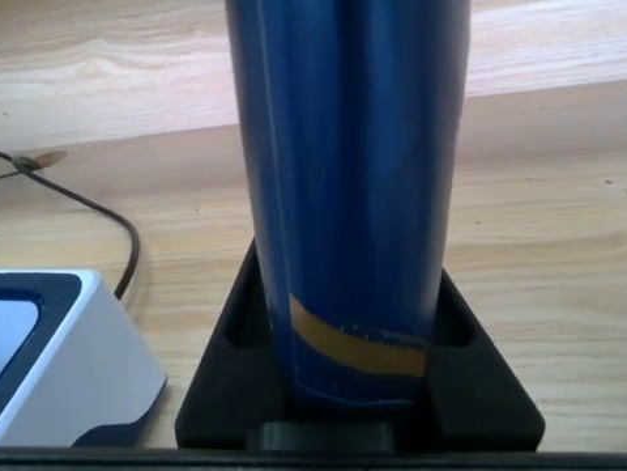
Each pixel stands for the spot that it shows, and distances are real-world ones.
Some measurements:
Q1. How far is the spot at pixel 472,356 from the spot at pixel 55,59? Roughly is fine.
A1. ~48 cm

Q2. Could you estimate how far the spot at pixel 17,401 is from the camera? Roughly is fine.
A2. ~12 cm

Q3. Find the depth of the spot at pixel 149,104. Roughly is fine.
A3. ~43 cm

